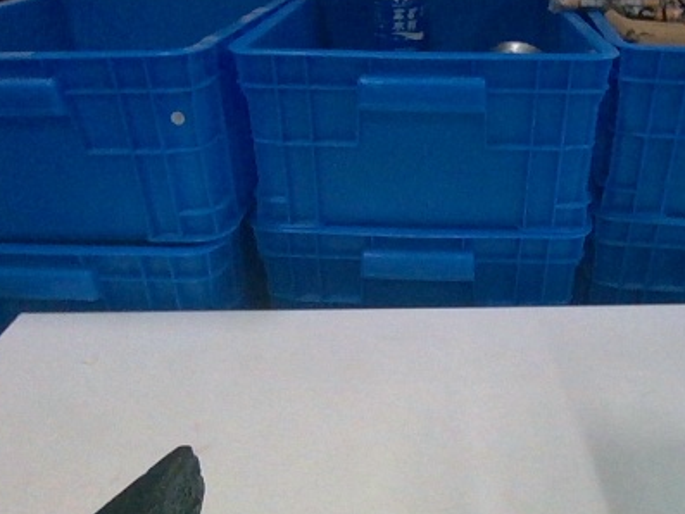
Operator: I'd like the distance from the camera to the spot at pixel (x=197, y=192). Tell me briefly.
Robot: Around 59.9 cm.
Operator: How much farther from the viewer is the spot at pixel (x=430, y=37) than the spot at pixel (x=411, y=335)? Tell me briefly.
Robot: Something like 37.4 cm.
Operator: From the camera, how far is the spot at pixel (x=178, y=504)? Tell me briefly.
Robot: Its depth is about 9.2 cm.
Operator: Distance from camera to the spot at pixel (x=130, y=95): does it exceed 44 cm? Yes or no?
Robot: Yes
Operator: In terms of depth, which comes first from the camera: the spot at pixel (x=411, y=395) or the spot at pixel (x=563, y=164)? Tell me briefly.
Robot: Pretty sure it's the spot at pixel (x=411, y=395).
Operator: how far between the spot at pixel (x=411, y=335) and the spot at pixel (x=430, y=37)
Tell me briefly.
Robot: Straight line: 52.2 cm.
